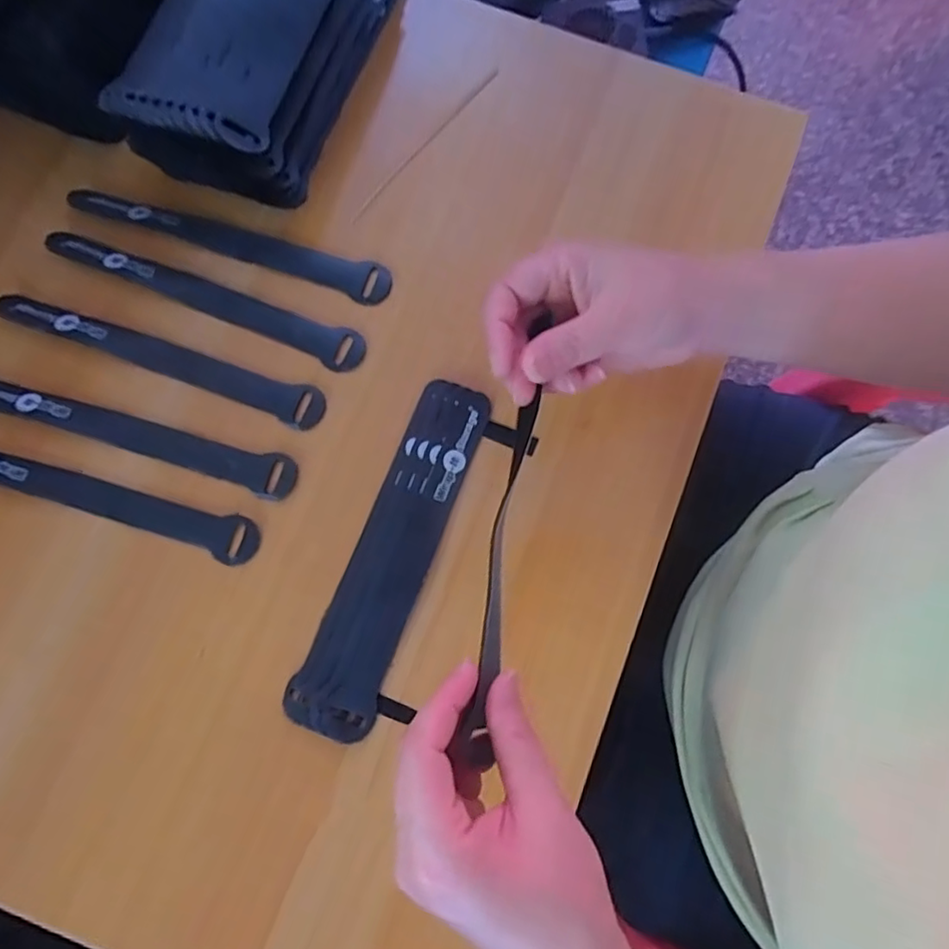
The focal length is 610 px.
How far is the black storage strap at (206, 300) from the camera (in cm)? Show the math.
Edges: (45, 245), (364, 358)
Actual span ≈ 20.1 cm
Span in the image = √((364 - 45)² + (358 - 245)²) = 338 px
Depth = focal length · actual span / span in the image = 610 · 20.1 / 338 = 36.3 cm
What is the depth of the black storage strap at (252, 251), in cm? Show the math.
Edges: (68, 202), (391, 288)
Actual span ≈ 20.9 cm
Span in the image = √((391 - 68)² + (288 - 202)²) = 334 px
Depth = focal length · actual span / span in the image = 610 · 20.9 / 334 = 38.2 cm
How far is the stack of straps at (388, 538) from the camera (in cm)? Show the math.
Edges: (475, 391), (316, 732)
Actual span ≈ 20.8 cm
Span in the image = √((475 - 316)² + (732 - 391)²) = 376 px
Depth = focal length · actual span / span in the image = 610 · 20.8 / 376 = 33.7 cm
